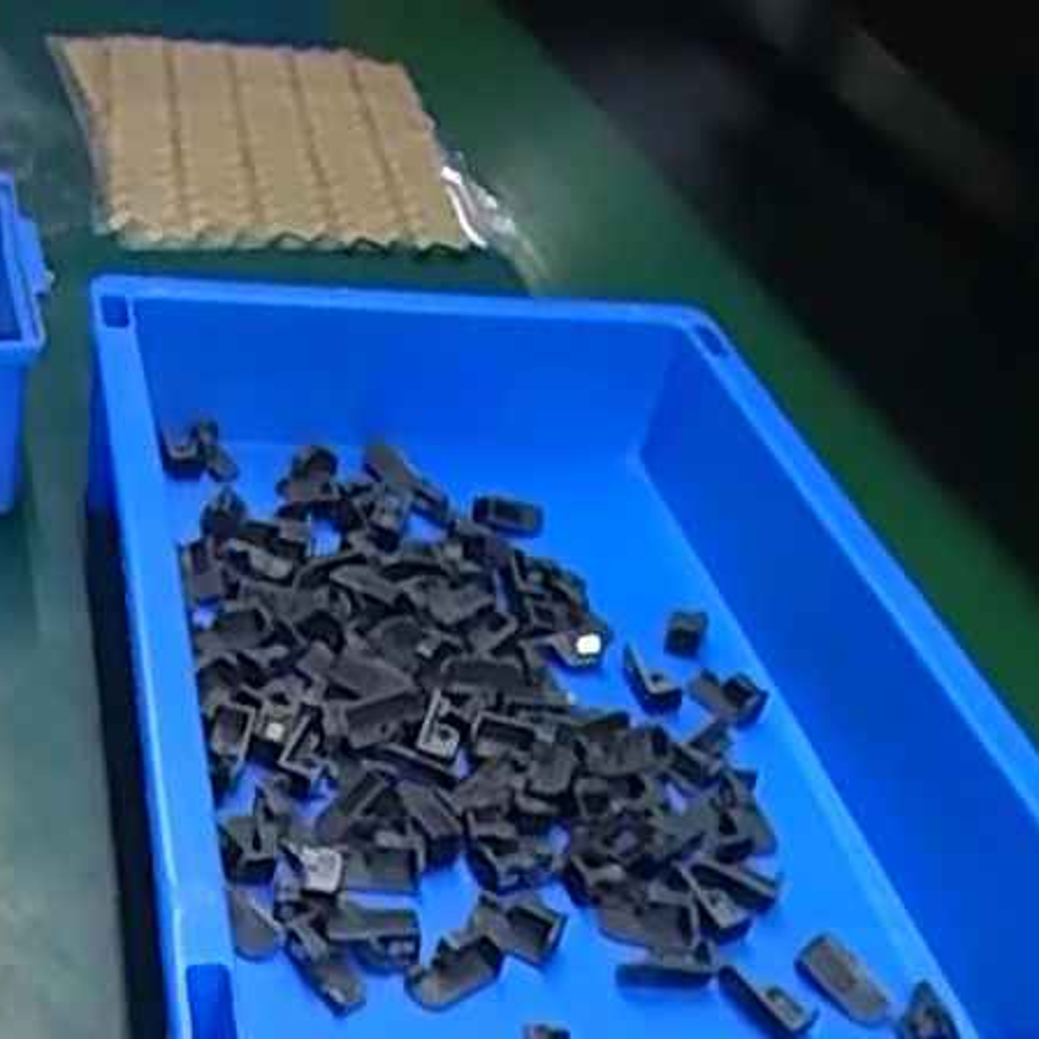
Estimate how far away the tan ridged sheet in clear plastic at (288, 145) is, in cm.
74.9
